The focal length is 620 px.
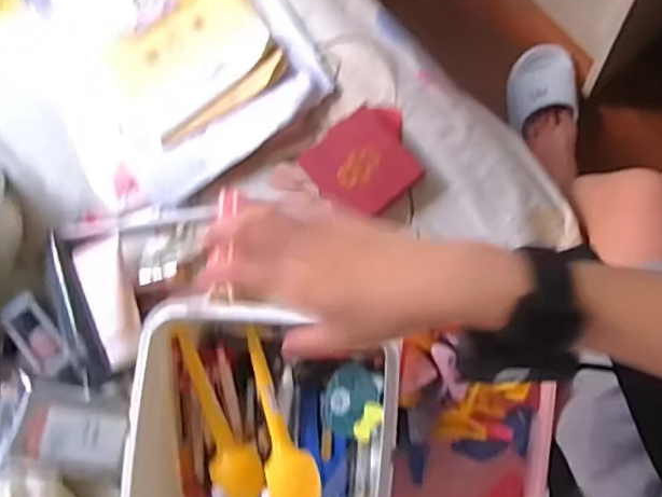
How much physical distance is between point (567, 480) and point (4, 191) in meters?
0.57

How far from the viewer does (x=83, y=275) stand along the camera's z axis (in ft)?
1.99

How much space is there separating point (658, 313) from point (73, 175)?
0.55 m

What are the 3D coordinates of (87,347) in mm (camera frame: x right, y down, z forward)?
(-215, 91, 592)

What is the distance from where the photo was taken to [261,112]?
599mm

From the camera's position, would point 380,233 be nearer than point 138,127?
Yes

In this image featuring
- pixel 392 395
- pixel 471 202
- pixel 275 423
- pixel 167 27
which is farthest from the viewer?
pixel 167 27

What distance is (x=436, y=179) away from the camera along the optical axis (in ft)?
1.90

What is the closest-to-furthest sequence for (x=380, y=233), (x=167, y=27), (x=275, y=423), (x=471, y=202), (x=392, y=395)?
(x=380, y=233) < (x=392, y=395) < (x=275, y=423) < (x=471, y=202) < (x=167, y=27)

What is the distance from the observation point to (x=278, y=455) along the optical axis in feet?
1.68

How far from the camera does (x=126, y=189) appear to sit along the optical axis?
24.84 inches

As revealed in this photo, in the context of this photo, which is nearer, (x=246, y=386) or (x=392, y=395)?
(x=392, y=395)

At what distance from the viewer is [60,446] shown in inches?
22.63

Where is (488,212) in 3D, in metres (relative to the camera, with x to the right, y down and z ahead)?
(0.149, -0.033, 0.568)

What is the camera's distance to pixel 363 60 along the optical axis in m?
0.61

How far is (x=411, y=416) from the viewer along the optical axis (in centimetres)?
53.7

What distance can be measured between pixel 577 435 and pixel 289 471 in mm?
237

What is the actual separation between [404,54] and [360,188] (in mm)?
146

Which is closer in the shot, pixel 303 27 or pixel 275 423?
pixel 275 423

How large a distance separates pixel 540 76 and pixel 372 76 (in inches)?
19.40

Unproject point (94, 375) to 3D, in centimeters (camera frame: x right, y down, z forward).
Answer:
(-21.0, 11.7, 59.1)

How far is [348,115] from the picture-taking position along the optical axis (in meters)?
0.59

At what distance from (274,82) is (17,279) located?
31.4cm
